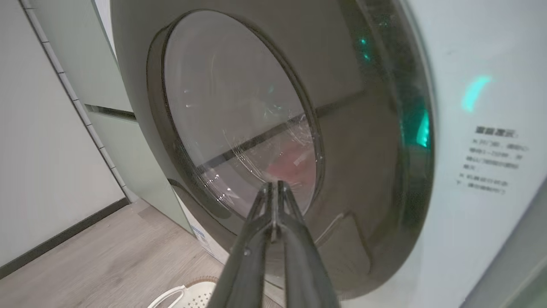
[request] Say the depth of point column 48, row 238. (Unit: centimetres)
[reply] 84.7 centimetres
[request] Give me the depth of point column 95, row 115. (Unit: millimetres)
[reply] 754 millimetres
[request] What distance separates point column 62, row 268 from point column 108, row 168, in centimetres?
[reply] 43.0 centimetres
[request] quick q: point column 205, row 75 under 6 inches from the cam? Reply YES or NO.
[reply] NO
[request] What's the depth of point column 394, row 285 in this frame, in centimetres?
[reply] 24.0 centimetres
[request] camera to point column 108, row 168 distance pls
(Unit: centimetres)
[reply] 97.4 centimetres
